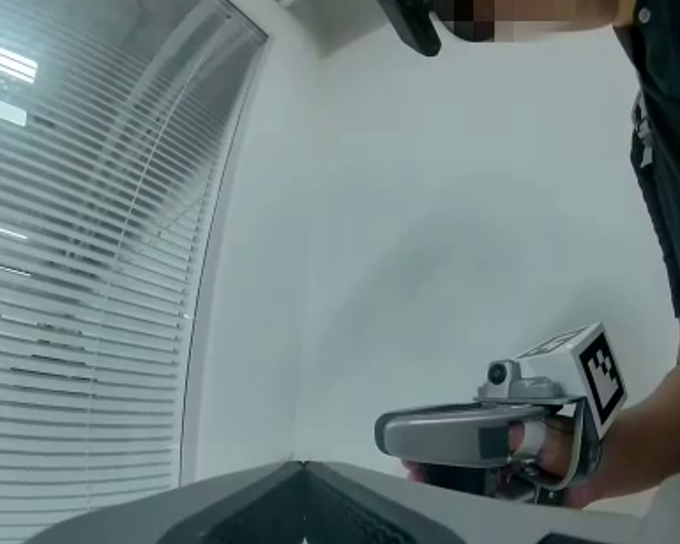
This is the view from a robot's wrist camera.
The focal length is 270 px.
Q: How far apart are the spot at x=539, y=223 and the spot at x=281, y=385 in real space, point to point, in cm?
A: 65.7 centimeters
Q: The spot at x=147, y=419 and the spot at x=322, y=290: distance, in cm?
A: 48.9 centimeters
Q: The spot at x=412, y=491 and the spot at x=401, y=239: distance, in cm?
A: 59.8 centimeters
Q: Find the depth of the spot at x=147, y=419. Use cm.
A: 33.8 centimeters
